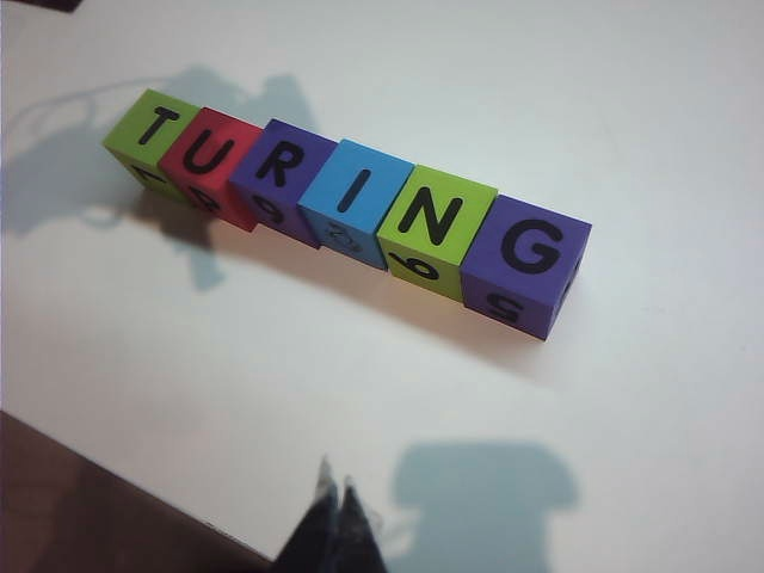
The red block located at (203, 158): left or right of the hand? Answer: left
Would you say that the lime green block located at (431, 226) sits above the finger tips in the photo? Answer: yes
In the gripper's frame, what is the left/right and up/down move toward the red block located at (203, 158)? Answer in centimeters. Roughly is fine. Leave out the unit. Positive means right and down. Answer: (-11, 3)
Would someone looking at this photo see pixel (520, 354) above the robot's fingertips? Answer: yes
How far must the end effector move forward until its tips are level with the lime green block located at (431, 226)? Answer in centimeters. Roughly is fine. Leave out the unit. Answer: 20
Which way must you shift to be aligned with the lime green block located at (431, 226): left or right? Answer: right
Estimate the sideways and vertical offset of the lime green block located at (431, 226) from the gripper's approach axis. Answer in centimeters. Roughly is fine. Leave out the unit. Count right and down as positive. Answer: (3, 4)
